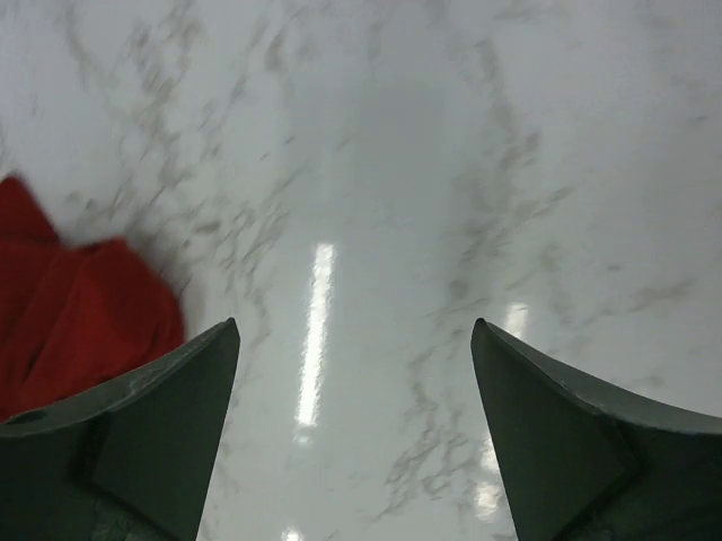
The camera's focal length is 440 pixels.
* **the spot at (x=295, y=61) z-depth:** 314 mm.
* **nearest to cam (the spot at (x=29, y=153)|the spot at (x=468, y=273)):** The spot at (x=468, y=273).
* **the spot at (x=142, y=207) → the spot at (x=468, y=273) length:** 257 mm.
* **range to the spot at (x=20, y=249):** 333 mm.
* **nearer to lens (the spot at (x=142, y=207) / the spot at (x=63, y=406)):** The spot at (x=63, y=406).
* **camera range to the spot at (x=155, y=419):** 89 mm.
